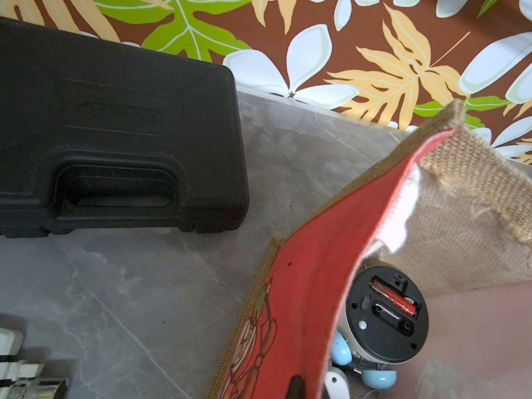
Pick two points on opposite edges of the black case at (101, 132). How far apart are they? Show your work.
Real size ≈ 18.6 cm
Edge pixels: (80, 227), (121, 44)
Size in the image = √((121 - 80)² + (227 - 44)²) = 188 px
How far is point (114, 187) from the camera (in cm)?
26.2
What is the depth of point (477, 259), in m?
0.21
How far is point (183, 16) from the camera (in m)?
0.35
